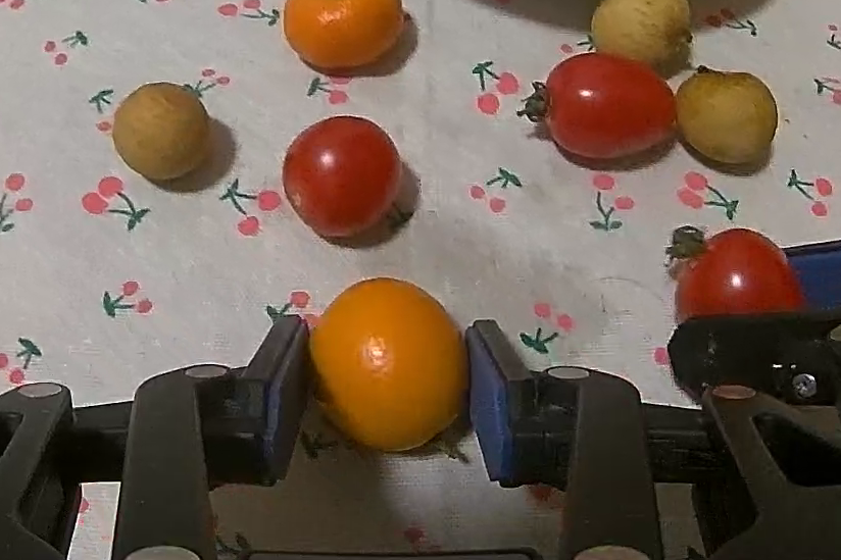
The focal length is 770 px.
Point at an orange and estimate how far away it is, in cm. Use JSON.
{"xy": [391, 362], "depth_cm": 13.6}
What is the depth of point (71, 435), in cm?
9.0
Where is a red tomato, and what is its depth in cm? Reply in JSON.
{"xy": [340, 173], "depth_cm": 17.5}
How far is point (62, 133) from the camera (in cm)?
20.3
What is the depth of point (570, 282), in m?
0.18
